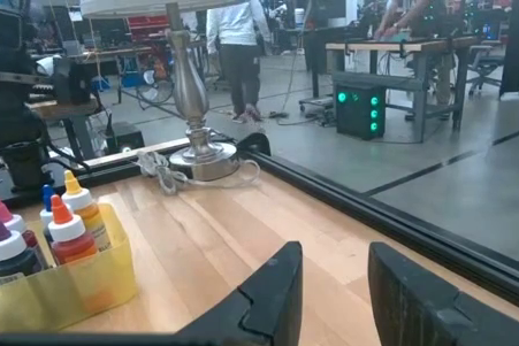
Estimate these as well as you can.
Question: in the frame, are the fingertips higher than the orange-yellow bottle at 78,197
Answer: No.

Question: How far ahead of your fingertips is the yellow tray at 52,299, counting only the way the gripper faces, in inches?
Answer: Around 7.2 in to go.

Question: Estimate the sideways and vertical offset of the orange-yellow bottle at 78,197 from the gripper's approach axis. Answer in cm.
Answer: It's 21.6 cm to the left and 5.9 cm down in the gripper's frame.

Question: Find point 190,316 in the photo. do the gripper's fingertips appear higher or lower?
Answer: In the photo, the gripper's fingertips appear higher than point 190,316.

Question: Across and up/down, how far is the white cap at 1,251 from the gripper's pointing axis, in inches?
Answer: The alignment correction needed for the white cap at 1,251 in the tool frame is 10.2 in to the left and 3.5 in down.

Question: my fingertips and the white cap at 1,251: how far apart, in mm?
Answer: 328 mm.

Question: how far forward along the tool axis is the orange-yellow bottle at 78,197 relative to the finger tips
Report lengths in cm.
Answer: Estimated 23.6 cm.

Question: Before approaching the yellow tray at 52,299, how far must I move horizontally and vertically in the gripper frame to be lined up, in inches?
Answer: The in-plane displacement from the gripper axis to the yellow tray at 52,299 amounts to 9.0 in to the left and 5.4 in down.

